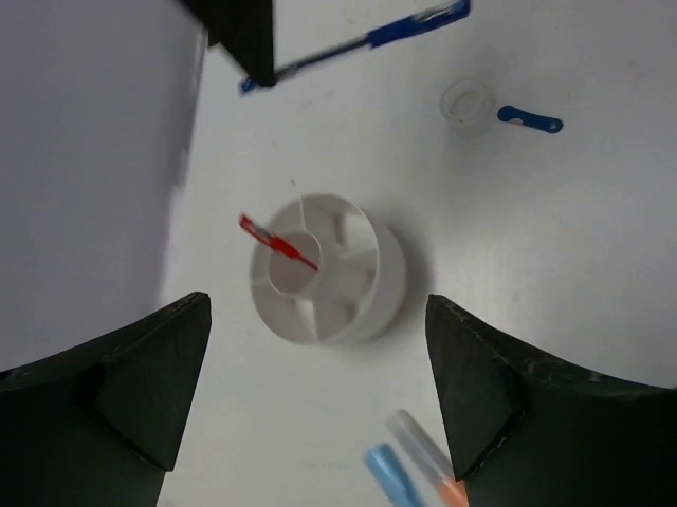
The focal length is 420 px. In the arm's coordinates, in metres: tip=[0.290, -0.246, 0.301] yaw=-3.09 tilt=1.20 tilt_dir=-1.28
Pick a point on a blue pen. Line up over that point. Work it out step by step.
Blue pen: pixel (382, 459)
Where the gripper would land: (487, 342)
Offset right in the image ~ -0.112 m
Offset up in the image ~ -0.115 m
Image right, in the arm's axes = (cos(yaw), sin(yaw)) = (cos(-3.09), sin(-3.09)) = (-0.999, -0.052)
Image up, in the arm's axes = (-sin(yaw), cos(yaw)) = (0.052, -0.999)
Move = offset right * image right + offset up * image up = -0.112 * (-0.999, -0.052) + (-0.115) * (0.052, -0.999) = (0.106, 0.121) m
New position = tip + move = (0.290, -0.246) + (0.106, 0.121) = (0.396, -0.125) m
Length of the move = sqrt(0.106**2 + 0.121**2) = 0.161 m
Already lined up (within 0.02 m)? 0.161 >= 0.02, so no
